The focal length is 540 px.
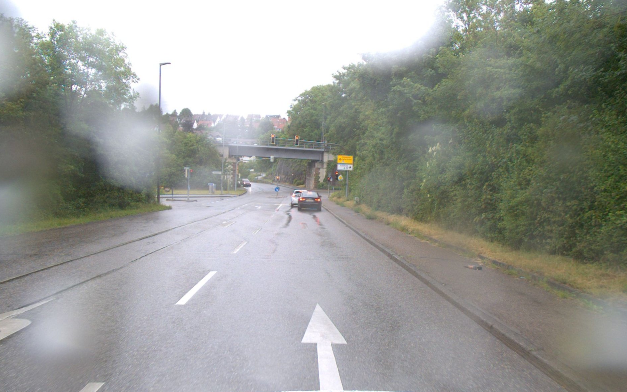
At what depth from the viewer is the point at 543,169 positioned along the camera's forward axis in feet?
40.7

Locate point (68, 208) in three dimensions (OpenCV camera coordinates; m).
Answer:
(-11.11, 0.55, 24.53)

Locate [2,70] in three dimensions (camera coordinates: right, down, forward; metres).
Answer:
(-12.76, -4.93, 22.21)

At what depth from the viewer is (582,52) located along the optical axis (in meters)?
10.3

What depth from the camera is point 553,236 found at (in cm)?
1184

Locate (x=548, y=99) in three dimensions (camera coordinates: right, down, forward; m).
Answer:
(6.38, -2.51, 14.58)

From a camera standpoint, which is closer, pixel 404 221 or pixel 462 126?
pixel 462 126

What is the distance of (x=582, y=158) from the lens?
33.6 ft

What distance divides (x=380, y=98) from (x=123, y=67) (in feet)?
48.1

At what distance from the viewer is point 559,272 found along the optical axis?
989cm

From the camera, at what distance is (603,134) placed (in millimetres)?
9771

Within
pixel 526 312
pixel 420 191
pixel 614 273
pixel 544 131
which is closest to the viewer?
pixel 526 312

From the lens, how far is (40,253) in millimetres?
12513

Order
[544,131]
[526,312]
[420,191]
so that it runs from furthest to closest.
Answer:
[420,191]
[544,131]
[526,312]

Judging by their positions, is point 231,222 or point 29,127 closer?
point 29,127

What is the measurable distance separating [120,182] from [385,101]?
51.2 ft

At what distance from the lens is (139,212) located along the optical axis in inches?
1219

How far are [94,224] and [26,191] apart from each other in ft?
9.48

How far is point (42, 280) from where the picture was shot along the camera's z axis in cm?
884

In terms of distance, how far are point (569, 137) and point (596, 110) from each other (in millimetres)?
714

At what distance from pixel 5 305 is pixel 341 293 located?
4549 mm

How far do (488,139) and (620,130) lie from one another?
22.6ft

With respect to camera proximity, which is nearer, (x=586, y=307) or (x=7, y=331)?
(x=7, y=331)
